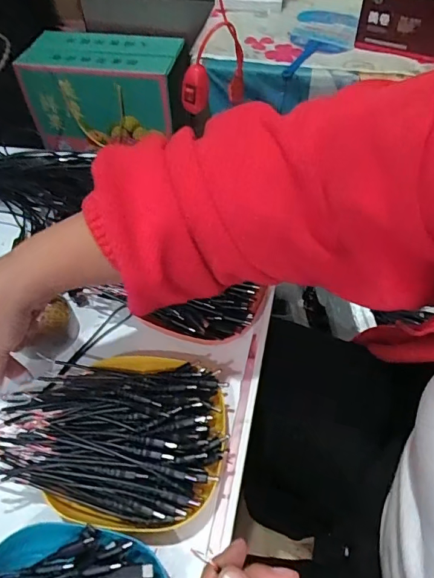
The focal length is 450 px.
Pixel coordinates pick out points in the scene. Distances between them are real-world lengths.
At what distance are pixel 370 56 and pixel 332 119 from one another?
1.904 feet

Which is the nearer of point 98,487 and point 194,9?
point 98,487

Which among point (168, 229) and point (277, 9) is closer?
point (168, 229)

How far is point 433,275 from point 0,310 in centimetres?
29.9

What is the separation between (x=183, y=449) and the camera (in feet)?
1.12

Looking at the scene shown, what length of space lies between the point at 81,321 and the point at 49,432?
14.0 centimetres

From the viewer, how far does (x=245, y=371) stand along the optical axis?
0.43 m

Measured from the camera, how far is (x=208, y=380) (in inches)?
14.71

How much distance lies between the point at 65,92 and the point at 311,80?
496 mm

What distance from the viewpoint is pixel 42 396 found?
38.0 centimetres

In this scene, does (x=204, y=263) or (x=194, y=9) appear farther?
(x=194, y=9)

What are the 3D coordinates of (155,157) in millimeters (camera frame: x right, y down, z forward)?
(-40, -85, 291)

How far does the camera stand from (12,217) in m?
0.56

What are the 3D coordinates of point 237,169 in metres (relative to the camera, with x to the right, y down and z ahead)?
(0.013, -0.077, 0.289)

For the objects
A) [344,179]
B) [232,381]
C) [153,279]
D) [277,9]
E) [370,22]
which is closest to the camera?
[344,179]

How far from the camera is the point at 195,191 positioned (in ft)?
0.94

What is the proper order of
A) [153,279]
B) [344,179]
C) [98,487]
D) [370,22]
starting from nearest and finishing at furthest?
[344,179] < [153,279] < [98,487] < [370,22]

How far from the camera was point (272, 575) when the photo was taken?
0.23m

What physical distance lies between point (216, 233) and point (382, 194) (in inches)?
4.14

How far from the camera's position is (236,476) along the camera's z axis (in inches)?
14.49

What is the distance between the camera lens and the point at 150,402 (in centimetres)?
35.8

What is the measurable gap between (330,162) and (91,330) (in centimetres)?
30.0

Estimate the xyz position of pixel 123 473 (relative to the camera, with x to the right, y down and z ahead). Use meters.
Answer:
(-0.070, 0.137, 0.334)
